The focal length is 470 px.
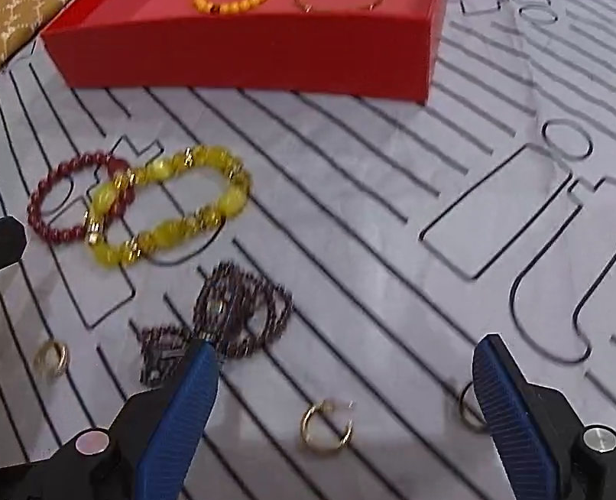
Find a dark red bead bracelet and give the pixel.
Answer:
(47,184)

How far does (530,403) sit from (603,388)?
80 millimetres

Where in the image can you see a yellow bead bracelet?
[182,219]

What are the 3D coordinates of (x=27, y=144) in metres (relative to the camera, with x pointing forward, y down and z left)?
(0.260, -0.065, 0.181)

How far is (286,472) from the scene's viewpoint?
0.473ft

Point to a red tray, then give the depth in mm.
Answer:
[236,59], 225 mm

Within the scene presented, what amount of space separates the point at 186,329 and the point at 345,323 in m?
0.06

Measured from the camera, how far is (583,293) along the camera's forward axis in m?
0.16

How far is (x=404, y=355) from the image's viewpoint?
0.520 ft

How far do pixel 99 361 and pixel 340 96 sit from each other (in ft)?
0.55

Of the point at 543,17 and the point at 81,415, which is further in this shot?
the point at 543,17

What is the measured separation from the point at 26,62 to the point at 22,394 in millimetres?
285

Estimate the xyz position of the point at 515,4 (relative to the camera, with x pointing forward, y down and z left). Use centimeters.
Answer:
(25.9, -16.1, -13.4)

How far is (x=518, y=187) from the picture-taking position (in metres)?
0.18

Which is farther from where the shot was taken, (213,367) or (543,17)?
(543,17)

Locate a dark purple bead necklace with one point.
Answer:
(236, 310)

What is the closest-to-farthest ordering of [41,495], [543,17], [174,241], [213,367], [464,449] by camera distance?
[41,495] < [213,367] < [464,449] < [174,241] < [543,17]

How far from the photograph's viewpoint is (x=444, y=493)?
13.2 cm

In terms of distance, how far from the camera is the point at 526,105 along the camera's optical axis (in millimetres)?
209

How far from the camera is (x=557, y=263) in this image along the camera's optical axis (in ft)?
0.54

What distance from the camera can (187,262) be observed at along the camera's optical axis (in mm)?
193
